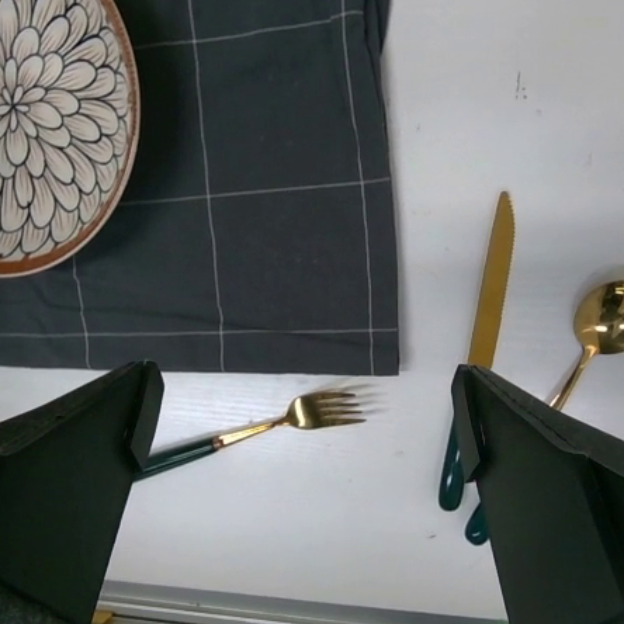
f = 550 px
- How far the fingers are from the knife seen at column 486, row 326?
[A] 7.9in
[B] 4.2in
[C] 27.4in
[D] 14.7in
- A
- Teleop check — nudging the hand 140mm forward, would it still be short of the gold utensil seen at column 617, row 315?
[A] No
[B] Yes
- A
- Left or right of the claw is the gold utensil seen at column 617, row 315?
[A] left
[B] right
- B
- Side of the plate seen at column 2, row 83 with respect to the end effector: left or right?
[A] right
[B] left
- B
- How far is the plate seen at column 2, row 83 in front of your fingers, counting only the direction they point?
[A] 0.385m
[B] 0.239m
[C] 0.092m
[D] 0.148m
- B
